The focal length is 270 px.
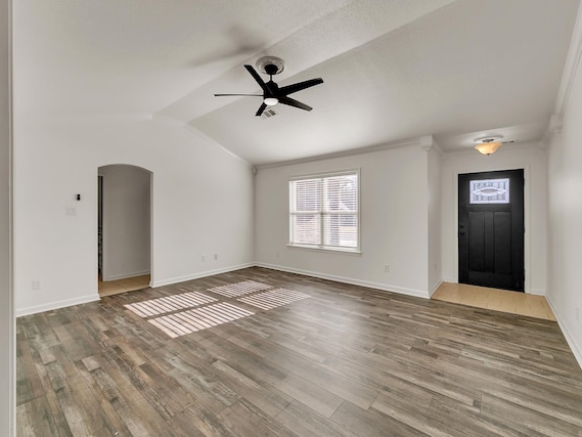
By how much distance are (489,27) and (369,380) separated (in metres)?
3.09

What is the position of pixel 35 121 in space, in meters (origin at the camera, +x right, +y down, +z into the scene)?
(-3.51, -1.33, 3.60)

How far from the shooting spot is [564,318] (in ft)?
10.4

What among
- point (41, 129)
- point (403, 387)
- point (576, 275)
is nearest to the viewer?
point (403, 387)

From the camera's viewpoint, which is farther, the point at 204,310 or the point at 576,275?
the point at 204,310

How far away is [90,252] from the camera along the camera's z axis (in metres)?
4.14

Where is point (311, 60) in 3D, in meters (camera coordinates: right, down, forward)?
(0.21, -1.69, 2.92)

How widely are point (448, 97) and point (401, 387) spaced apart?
10.5 ft

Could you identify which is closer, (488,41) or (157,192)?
(488,41)

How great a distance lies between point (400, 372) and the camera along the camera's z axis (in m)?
2.32

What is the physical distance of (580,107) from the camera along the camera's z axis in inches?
96.5

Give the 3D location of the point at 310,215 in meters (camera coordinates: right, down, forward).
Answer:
(0.41, -0.07, 5.97)

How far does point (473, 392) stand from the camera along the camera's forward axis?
2.08 meters

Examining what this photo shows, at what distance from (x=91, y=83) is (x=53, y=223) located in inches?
82.8

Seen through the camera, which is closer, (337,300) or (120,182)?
(337,300)

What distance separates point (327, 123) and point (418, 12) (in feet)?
7.01

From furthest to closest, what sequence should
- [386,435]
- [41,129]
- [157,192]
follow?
[157,192]
[41,129]
[386,435]

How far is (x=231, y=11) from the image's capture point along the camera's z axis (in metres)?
2.19

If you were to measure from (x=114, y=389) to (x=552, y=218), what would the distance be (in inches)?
216

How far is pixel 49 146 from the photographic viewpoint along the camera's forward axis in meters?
3.73

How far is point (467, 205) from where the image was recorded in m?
5.23

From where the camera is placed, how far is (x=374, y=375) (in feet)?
7.45

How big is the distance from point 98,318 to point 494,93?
5.52 meters
